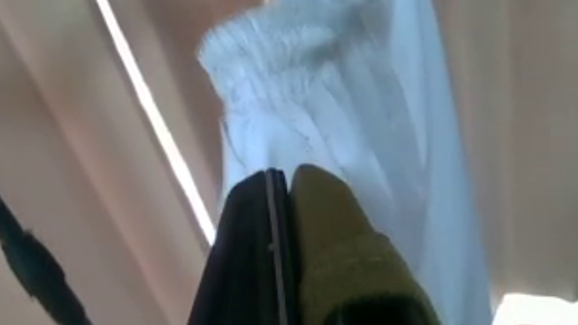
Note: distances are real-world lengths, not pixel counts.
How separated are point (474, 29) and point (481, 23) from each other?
10 millimetres

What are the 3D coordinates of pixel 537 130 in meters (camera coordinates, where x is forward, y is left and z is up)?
(0.868, -0.333, 0.042)

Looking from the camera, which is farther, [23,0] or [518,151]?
[518,151]

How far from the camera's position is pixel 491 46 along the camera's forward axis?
776mm

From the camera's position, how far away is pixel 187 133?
28.87 inches

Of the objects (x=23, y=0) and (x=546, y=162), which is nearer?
(x=23, y=0)

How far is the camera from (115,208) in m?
0.770

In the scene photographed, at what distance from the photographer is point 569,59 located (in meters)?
0.814

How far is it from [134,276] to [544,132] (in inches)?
23.56

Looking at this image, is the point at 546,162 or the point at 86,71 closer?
the point at 86,71

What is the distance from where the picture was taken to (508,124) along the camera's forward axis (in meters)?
0.852

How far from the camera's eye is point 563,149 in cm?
90.0

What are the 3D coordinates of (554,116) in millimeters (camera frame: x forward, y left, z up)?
(862, -353, 59)

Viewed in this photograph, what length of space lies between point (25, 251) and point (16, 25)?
0.945 feet

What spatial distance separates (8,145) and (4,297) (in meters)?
0.251

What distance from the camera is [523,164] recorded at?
898 mm

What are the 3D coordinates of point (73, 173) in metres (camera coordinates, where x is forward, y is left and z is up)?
(0.721, 0.258, -0.013)

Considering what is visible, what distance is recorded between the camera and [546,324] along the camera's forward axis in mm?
1137

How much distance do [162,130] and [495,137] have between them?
44.6 centimetres

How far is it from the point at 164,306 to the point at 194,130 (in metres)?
0.312

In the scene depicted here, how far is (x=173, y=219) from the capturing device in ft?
2.658
